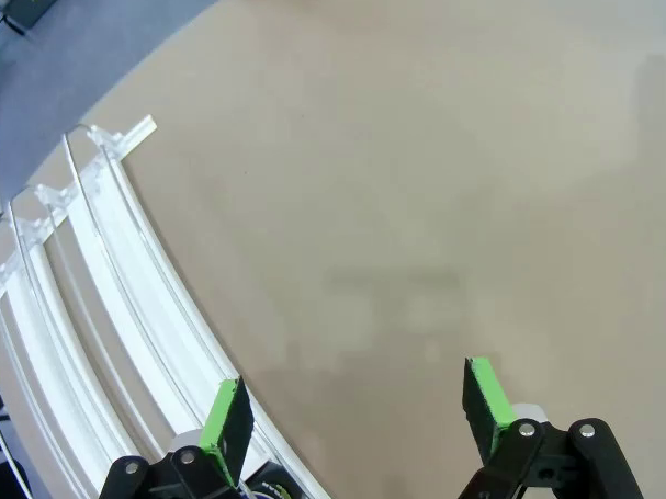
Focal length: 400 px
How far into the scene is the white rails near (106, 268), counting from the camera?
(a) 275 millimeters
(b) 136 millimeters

a

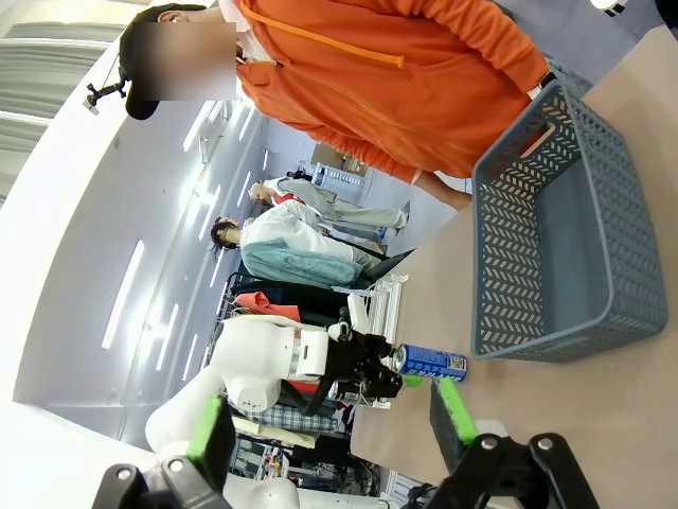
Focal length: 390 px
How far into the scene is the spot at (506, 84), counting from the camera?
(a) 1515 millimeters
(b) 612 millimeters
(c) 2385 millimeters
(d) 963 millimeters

b

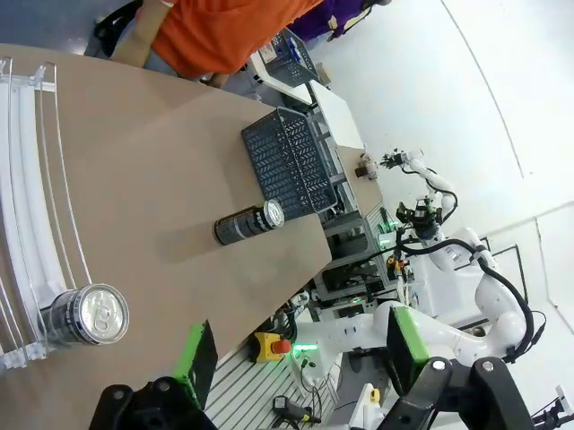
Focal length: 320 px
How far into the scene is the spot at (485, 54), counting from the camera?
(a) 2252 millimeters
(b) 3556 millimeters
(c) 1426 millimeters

b

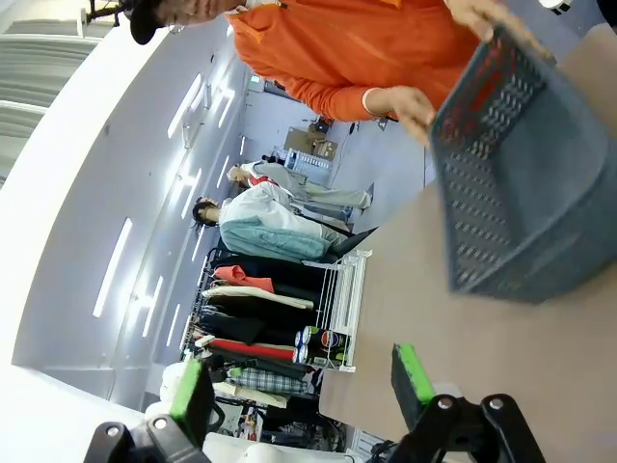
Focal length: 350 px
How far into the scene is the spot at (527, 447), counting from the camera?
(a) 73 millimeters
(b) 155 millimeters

a

